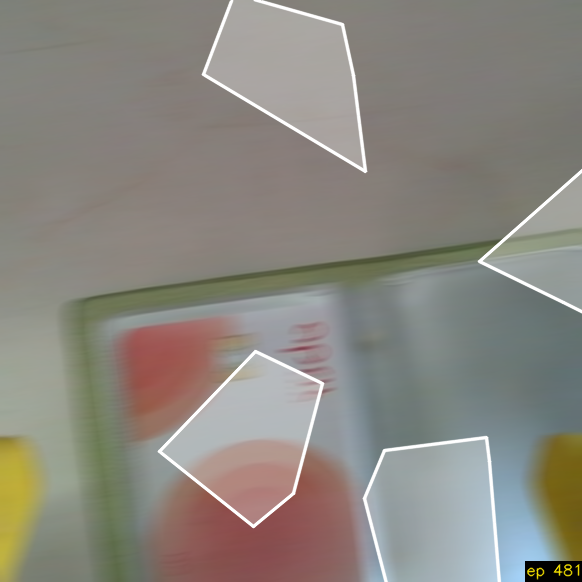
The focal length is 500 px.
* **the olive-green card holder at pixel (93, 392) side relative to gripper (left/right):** left
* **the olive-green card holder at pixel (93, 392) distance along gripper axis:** 3.5 centimetres
